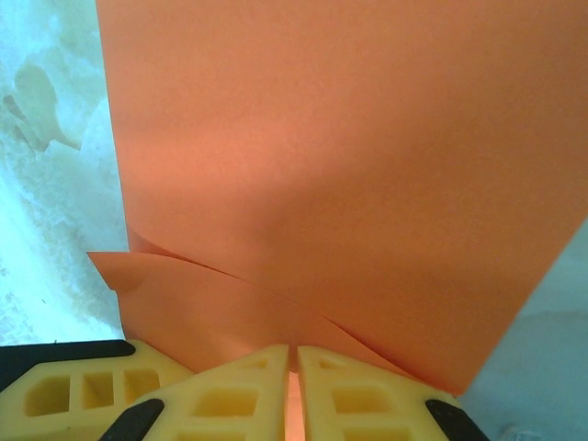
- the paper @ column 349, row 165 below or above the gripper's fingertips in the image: above
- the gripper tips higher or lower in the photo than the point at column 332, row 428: higher
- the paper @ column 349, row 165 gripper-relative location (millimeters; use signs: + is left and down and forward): [-9, -54, -8]
